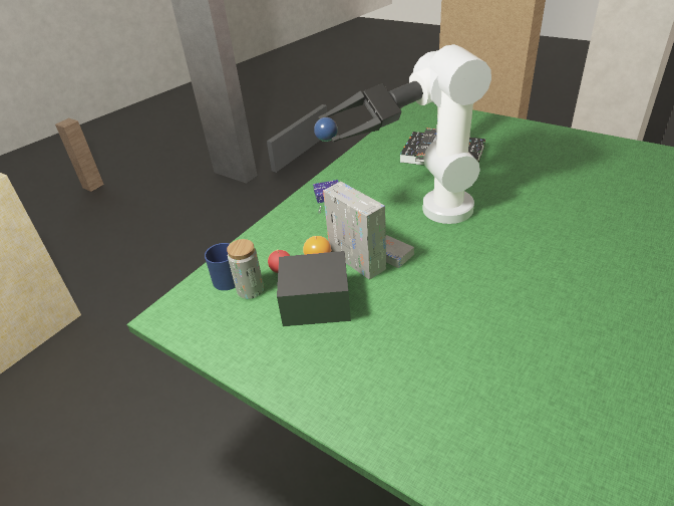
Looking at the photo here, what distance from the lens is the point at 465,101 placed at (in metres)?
1.281

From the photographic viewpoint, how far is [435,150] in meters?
1.440

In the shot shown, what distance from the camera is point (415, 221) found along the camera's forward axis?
1.518 metres

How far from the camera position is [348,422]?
1.028 meters

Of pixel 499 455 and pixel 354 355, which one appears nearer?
pixel 499 455

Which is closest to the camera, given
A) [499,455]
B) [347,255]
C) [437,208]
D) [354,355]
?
[499,455]

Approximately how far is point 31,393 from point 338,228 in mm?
1698

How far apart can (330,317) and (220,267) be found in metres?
0.305

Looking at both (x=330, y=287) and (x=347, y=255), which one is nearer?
(x=330, y=287)

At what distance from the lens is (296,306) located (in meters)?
1.196

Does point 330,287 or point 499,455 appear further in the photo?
point 330,287

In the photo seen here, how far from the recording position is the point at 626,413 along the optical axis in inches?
39.53

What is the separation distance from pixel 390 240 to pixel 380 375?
42.5 cm

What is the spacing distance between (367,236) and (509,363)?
416 mm

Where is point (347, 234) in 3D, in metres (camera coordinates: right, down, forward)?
(0.026, -0.046, 1.320)

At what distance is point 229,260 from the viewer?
125.0cm

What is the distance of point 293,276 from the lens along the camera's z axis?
48.12 inches

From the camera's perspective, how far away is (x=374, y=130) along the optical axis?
1.301 m

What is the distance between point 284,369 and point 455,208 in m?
0.683

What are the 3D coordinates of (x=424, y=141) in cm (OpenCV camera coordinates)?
(29.6, -37.8, 180.1)

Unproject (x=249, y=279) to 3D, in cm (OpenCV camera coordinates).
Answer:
(-21.1, 6.4, 127.2)

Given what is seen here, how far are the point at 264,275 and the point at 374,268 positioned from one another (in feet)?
0.951

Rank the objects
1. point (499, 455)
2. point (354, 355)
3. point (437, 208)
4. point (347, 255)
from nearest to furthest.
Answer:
point (499, 455)
point (354, 355)
point (347, 255)
point (437, 208)
